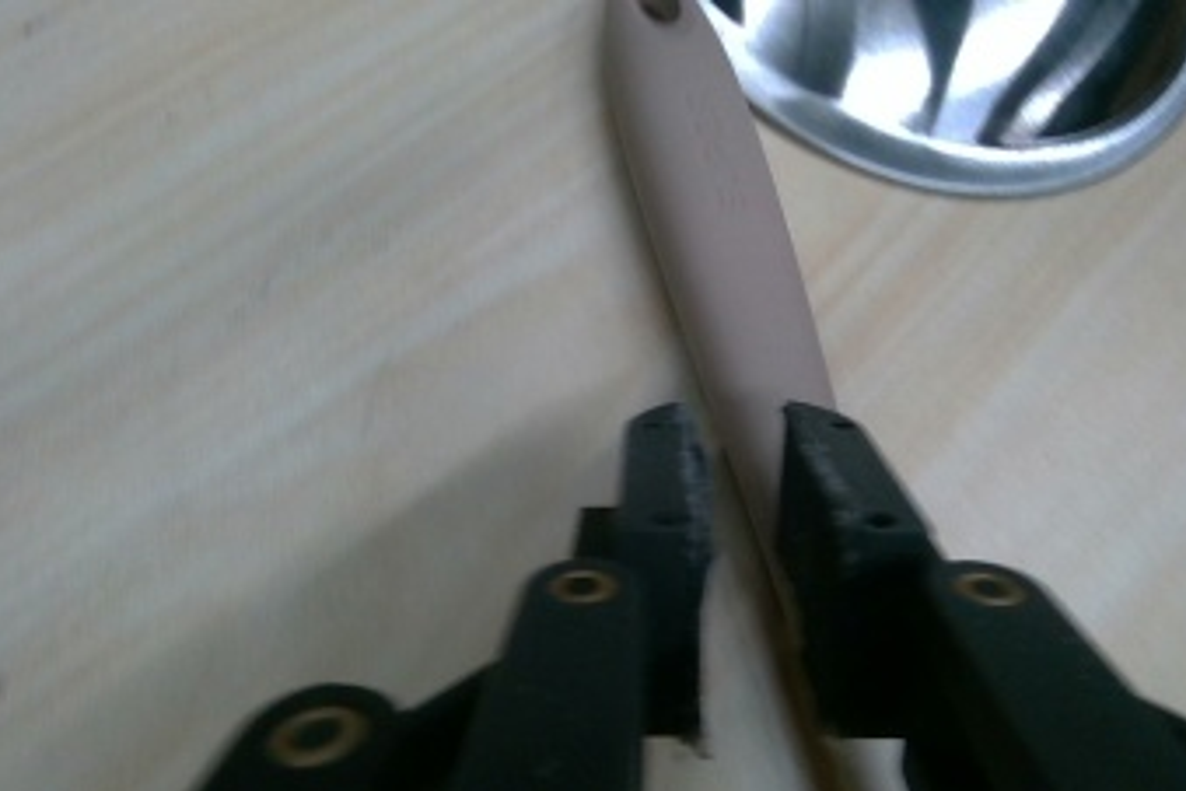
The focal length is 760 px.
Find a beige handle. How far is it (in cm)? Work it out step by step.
Pixel: (701, 169)
Edge pixels: (670, 284), (793, 245)
Span in pixels = sqrt((793 - 670)^2 + (284 - 245)^2) = 129 px
Actual span: about 2.2 cm
Depth = focal length * actual span / span in pixels = 760 * 2.2 / 129 = 13.0 cm
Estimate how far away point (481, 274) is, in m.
0.13
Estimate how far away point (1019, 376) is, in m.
0.14
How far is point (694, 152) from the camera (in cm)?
12.0
